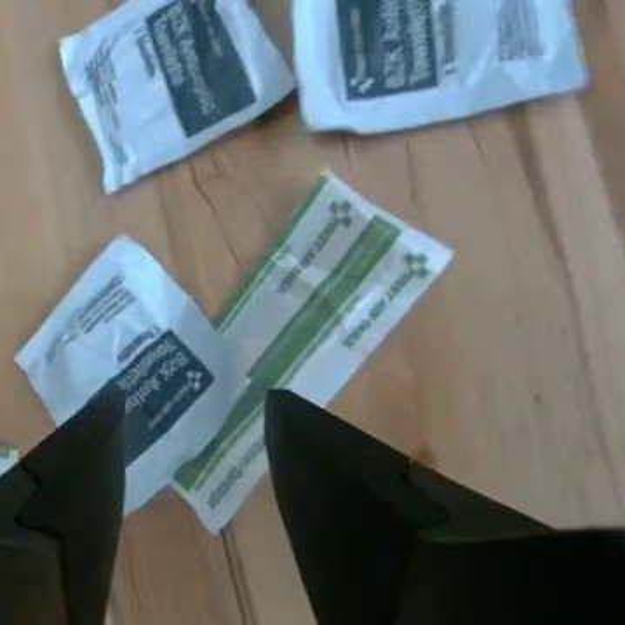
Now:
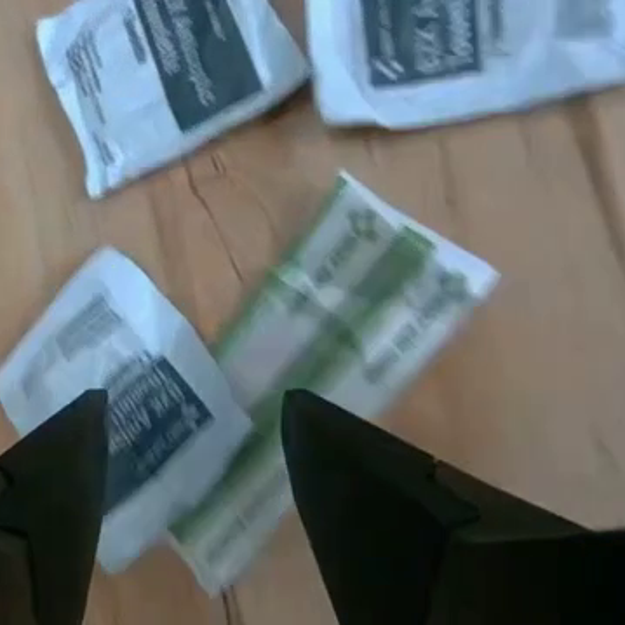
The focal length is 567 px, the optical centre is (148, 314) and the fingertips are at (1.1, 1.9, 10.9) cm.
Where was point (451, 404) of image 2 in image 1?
[415, 363]
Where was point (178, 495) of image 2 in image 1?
[183, 447]
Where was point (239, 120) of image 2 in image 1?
[235, 127]
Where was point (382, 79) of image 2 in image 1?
[355, 93]
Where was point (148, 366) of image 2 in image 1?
[157, 338]
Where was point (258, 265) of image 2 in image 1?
[252, 250]
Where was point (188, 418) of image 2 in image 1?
[192, 380]
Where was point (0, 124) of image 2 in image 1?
[26, 129]
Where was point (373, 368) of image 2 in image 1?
[349, 334]
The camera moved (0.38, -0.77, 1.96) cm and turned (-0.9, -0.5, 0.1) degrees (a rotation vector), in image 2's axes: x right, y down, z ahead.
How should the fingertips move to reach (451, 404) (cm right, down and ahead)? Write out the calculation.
Match in image 1: (415, 363)
Lens distortion: small
Corrected for the turn = (415, 363) rotated by (0.9, 0.5, -0.1) degrees = (421, 354)
Shift in y = 354 - 404 = -50 px
Pixels from centre = 354 - 314 = 40 px
Depth = (focal length × move down - pixels from centre × move ahead) / shift = (567 × (-0.77) - 40 × 1.96) / (-50) = (-436.59 - 78.4) / (-50) = -514.99 / (-50) = 10.3 cm
Right of the camera = (x - centre x) × depth / focal length = (451 - 148) × 10.3 / 567 = 5.5 cm
Down from the camera = (y - centre y) × depth / focal length = (404 - 314) × 10.3 / 567 = 1.6 cm
From the fingertips = (right, down, depth) - fingertips = (5.5, 1.6, 10.3) - (1.1, 1.9, 10.9) = (4.4, -0.3, -0.6) cm
Between the fingers? maybe
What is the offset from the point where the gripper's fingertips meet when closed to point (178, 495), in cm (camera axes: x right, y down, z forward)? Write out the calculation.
Match in image 1: (183, 447)
Lens distortion: small
Corrected for the turn = (183, 447) rotated by (0.9, 0.5, -0.1) degrees = (188, 438)
Shift in y = 438 - 495 = -57 px
Pixels from centre = 438 - 314 = 124 px
Depth = (focal length × move down - pixels from centre × move ahead) / shift = (567 × (-0.77) - 124 × 1.96) / (-57) = (-436.59 - 243.04) / (-57) = -679.63 / (-57) = 11.9 cm
Right of the camera = (x - centre x) × depth / focal length = (178 - 148) × 11.9 / 567 = 0.6 cm
Down from the camera = (y - centre y) × depth / focal length = (495 - 314) × 11.9 / 567 = 3.8 cm
From the fingertips = (right, down, depth) - fingertips = (0.6, 3.8, 11.9) - (1.1, 1.9, 10.9) = (-0.5, 1.9, 1.0) cm
Between the fingers? no
